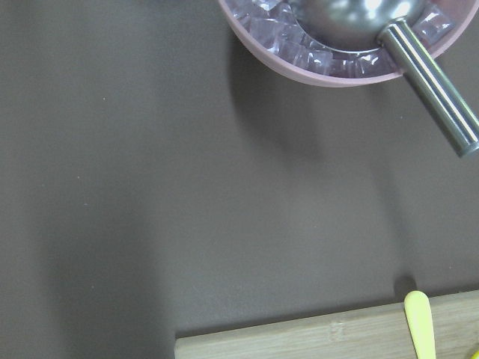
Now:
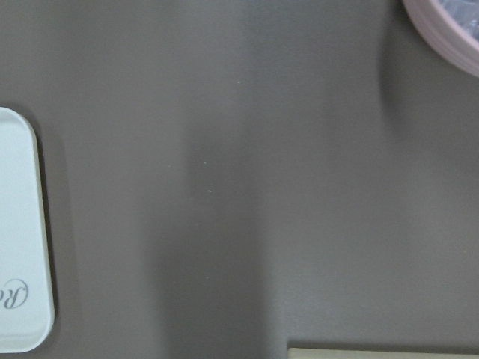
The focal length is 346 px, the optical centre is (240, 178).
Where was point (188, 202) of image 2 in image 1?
[65, 216]
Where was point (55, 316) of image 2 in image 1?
out of view
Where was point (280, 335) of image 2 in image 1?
[167, 328]
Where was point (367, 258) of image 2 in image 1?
[236, 245]
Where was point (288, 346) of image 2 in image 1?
[176, 337]
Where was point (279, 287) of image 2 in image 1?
[162, 283]
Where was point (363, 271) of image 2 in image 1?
[234, 257]
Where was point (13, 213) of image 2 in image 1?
out of view
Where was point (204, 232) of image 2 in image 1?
[85, 243]
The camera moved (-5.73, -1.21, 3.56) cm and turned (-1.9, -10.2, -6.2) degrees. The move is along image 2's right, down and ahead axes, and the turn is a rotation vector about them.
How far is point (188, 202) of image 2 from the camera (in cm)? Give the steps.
Same point in image 1: (65, 216)
Lens distortion: small
Corrected for the turn = (65, 216) rotated by (1.9, 10.2, 6.2) degrees = (135, 188)
Disparity in x = 135 - 188 = -53 px
Pixels from centre = 135 - 240 = -105 px
Depth = (focal length · move right - pixels from centre · move ahead) / disparity = (346 · (-5.73) - (-105) · 3.56) / (-53) = (-1982.58 - (-373.8)) / (-53) = -1608.78 / (-53) = 30.4 cm
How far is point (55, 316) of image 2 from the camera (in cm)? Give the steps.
Same point in image 1: out of view, so can't triangulate
Depth ≈ 32.1 cm
